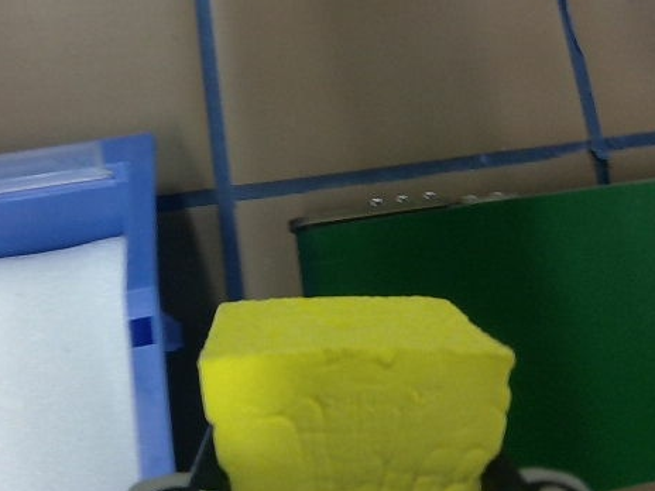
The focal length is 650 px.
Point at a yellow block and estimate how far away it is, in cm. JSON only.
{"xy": [357, 408], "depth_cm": 14.3}
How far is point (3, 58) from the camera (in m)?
0.369
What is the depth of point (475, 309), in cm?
31.1
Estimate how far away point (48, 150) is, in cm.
35.2
